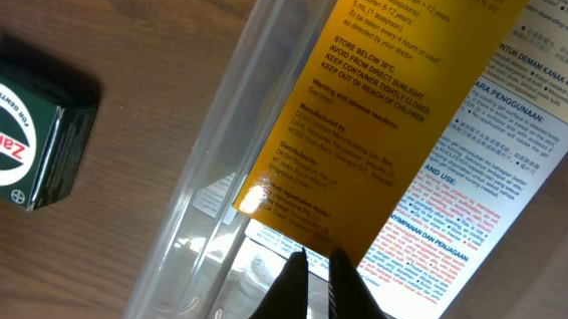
**Question:** How far away does the small dark green cardboard box at (47, 116) sit from the point where this was shot?
**Answer:** Somewhere near 6.4 inches.

**Question:** Is the small dark green cardboard box at (47, 116) leftward or rightward of the gripper?
**Answer:** I'd say left.

**Question:** wrist cam: the small dark green cardboard box at (47, 116) above or below the jaws' center line, how far
**Answer:** Looks like 0.9 inches up.

